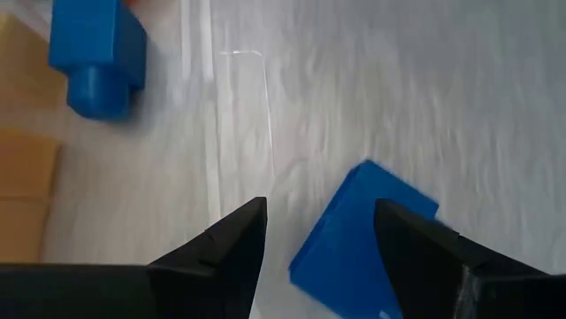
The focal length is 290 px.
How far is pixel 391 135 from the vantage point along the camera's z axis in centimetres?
16.0

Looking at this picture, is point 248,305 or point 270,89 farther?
point 270,89

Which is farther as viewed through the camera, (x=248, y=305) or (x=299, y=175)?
(x=299, y=175)

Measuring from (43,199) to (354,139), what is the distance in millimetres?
158

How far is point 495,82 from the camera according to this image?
0.168m

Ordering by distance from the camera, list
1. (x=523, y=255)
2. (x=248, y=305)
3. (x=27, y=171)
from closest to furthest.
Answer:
(x=248, y=305)
(x=27, y=171)
(x=523, y=255)

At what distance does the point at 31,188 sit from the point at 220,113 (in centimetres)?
9.4

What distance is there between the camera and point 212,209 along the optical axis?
0.151m

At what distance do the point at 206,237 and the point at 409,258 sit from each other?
0.179ft

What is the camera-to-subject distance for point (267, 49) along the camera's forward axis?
0.168m

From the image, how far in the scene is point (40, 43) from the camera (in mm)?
138

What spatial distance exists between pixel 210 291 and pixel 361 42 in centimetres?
16.1

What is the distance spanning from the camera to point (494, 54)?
0.562 ft

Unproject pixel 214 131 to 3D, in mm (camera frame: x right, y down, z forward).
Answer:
(-39, -17, 158)

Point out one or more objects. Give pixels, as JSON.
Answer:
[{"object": "block", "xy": [355, 244]}]

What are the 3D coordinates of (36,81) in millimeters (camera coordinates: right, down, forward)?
(-119, -38, 135)

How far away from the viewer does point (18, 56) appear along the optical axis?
0.421 ft

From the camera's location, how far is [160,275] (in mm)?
39
